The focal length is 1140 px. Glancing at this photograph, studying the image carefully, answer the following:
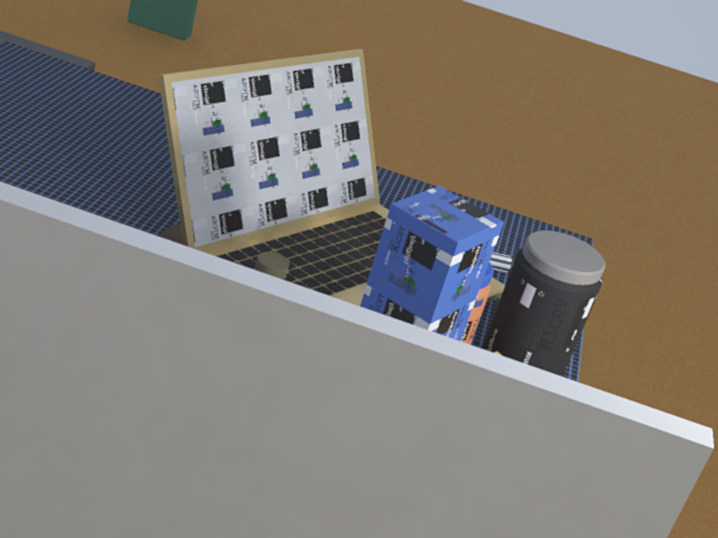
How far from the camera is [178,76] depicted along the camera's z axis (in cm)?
118.3

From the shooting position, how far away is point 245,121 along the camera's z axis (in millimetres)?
1254

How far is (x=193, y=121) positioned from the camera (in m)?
1.200

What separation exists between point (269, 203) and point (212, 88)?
14.9 cm

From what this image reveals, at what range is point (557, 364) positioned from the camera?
1157 mm

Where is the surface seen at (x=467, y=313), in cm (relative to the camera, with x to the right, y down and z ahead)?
(10.0, 4.1, 105.3)

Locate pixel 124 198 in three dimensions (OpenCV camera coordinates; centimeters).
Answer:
(-26.7, -8.1, 130.4)

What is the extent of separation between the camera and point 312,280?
4.029 feet

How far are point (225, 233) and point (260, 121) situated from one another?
13.4 cm

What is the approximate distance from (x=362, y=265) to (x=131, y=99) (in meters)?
0.458

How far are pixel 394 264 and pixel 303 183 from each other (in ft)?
1.161

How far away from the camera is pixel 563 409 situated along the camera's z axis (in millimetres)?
670

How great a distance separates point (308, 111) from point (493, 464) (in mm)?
712

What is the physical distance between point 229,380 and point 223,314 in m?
0.047

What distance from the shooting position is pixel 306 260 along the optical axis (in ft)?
4.133

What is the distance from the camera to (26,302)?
72.3 centimetres

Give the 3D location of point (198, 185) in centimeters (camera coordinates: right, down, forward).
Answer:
(-17.0, -8.9, 120.8)

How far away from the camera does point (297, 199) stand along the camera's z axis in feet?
4.334
